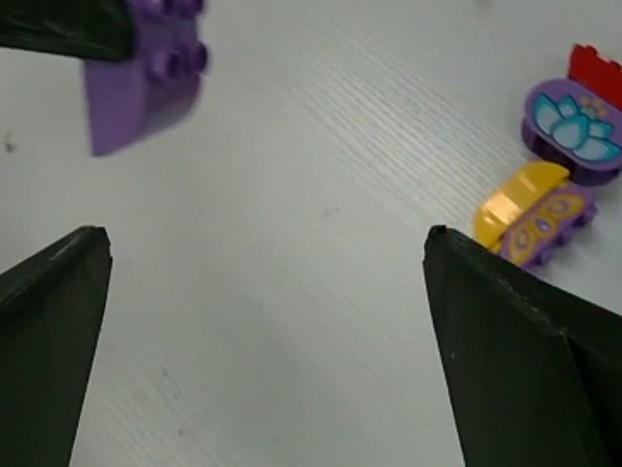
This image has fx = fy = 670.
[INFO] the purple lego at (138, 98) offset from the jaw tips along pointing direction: 1.5 in
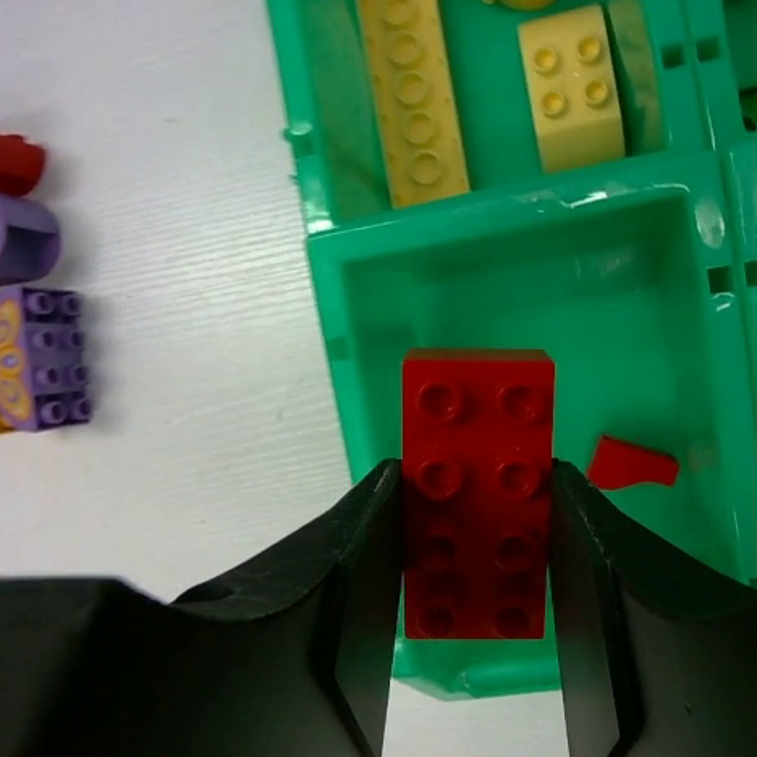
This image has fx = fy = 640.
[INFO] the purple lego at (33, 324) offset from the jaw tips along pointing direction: 4.5 in
